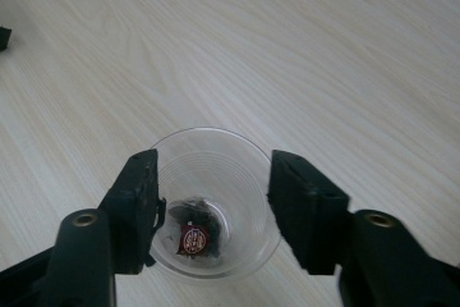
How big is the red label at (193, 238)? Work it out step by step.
True size ≈ 1.8 cm
Opposite edges: (192, 255), (195, 226)
Apparent size = √((195 - 192)² + (255 - 226)²) = 29 px
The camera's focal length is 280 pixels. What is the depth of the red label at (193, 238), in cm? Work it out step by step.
Depth = focal length · true size / apparent size = 280 · 1.8 / 29 = 17.4 cm
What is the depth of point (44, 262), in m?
0.066
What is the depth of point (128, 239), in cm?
7.4
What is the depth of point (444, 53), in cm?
27.4
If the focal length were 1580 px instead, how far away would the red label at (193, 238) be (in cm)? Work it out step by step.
Depth = focal length · true size / apparent size = 1580 · 1.8 / 29 = 98.1 cm
